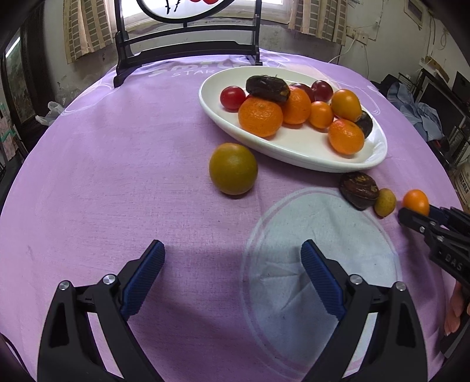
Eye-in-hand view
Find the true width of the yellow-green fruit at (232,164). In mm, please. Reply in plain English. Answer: That'd be about 37mm.
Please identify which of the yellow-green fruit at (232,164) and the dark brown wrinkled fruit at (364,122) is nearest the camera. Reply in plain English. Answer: The yellow-green fruit is nearer the lens.
